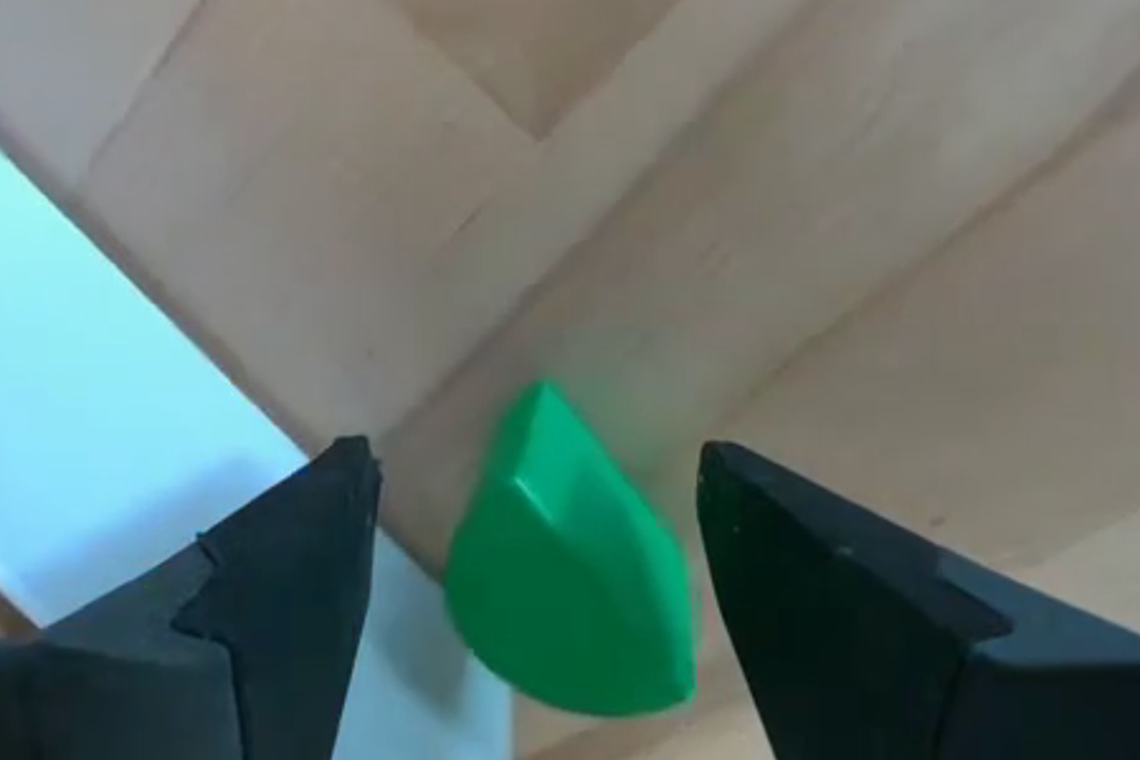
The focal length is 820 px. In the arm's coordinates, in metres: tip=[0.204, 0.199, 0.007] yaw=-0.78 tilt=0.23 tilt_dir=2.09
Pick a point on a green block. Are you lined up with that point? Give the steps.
Green block: pixel (578, 563)
Spot straight below the gripper: (537, 486)
Gap right in the picture ≈ 0.006 m
Gap up in the picture ≈ -0.008 m
Picture right, in the arm's axes = (cos(yaw), sin(yaw)) = (cos(-0.78), sin(-0.78)) = (0.711, -0.703)
Picture up, in the arm's axes = (-sin(yaw), cos(yaw)) = (0.703, 0.711)
Move = gap right × picture right + gap up × picture up = 0.006 × (0.711, -0.703) + (-0.008) × (0.703, 0.711) = (-0.001, -0.010) m
New position = tip + move = (0.204, 0.199) + (-0.001, -0.010) = (0.203, 0.189) m
Distance to move = √((-0.001)² + (-0.010)²) = 0.010 m
Lined up (within 0.02 m)? 0.010 < 0.02, so yes
